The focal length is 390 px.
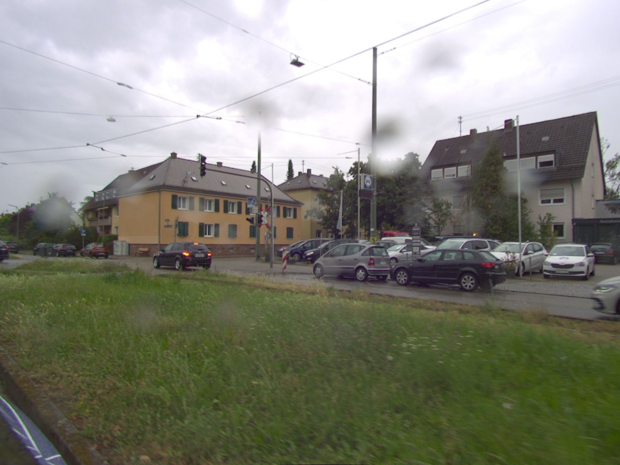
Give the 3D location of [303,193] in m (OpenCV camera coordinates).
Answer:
(-0.98, -6.00, 60.81)

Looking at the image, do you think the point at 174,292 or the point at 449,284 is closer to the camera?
the point at 174,292

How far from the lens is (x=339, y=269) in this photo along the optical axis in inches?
658

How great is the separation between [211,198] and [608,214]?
39.9m

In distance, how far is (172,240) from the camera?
130ft

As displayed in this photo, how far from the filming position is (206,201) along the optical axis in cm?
4307

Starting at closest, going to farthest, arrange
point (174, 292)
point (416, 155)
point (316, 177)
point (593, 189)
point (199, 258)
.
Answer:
point (174, 292) → point (199, 258) → point (593, 189) → point (416, 155) → point (316, 177)

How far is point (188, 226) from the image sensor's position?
4099 cm

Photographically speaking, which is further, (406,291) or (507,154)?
(507,154)

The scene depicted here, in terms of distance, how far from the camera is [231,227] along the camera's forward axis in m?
44.8

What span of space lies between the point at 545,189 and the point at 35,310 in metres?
36.6

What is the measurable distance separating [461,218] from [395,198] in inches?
373

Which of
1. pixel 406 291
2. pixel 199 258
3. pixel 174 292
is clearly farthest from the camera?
pixel 199 258

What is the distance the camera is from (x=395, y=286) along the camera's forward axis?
14.1 m

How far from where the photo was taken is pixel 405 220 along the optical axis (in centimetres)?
3586

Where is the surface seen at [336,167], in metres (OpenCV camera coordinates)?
(3.97, -9.37, 57.58)

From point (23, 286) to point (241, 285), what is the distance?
567 cm

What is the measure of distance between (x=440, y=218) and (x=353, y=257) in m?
26.3

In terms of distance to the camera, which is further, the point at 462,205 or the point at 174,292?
the point at 462,205

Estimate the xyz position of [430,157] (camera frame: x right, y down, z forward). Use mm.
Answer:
(14145, -8593, 44710)

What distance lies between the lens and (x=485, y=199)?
109 feet

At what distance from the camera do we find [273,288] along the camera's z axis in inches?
462

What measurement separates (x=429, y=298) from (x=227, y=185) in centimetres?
3925
